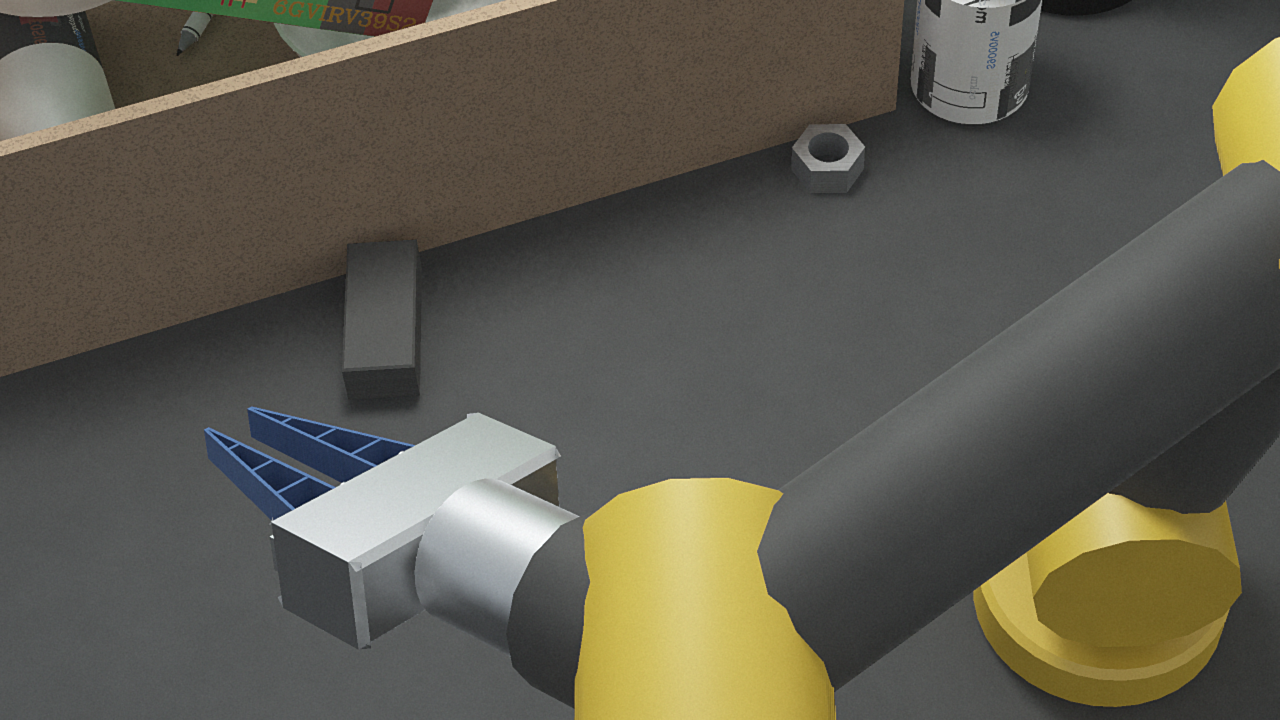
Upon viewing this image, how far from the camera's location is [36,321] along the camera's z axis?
1.263 metres

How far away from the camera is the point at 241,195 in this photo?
124.5 cm

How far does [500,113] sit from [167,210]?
19.6 cm

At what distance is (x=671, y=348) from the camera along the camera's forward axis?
4.206ft

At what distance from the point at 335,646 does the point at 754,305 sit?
32.0 centimetres

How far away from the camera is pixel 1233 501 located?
3.950 ft

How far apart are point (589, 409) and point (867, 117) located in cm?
28.0

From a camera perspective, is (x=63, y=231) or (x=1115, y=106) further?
(x=1115, y=106)

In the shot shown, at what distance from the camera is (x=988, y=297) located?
1.296 m

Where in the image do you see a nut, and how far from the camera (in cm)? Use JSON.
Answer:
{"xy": [831, 145], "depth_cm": 136.2}

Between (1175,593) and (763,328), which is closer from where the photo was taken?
(1175,593)

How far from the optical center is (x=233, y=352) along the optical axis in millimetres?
1292

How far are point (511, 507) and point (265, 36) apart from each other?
2.082 ft

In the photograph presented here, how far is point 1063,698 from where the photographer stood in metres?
1.130

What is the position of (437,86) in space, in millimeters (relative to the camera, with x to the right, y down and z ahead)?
(-113, -153, 1235)

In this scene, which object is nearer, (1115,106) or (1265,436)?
(1265,436)

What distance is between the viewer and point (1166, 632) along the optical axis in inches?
42.93

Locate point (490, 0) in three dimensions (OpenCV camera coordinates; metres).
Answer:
(-0.097, -0.233, 1.434)
